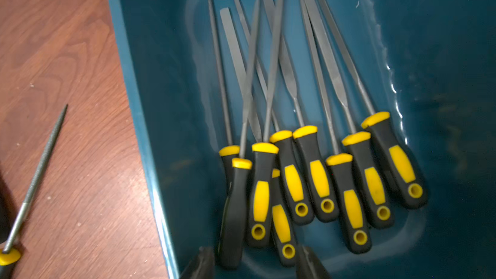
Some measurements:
<question>In the wrist cam view, is the blue storage box at <476, 61> up or down from where the gripper points, and by how much, in cm?</question>
<answer>7.9 up</answer>
<question>If we only count the gripper's forward direction, how far is the blue storage box at <476, 61> from the fingertips, in cm?</question>
<answer>4.2</answer>
<question>Estimate how far the blue storage box at <476, 61> sits to the left or right of the gripper tips. In cm, please.</question>
<answer>10.4 to the right</answer>
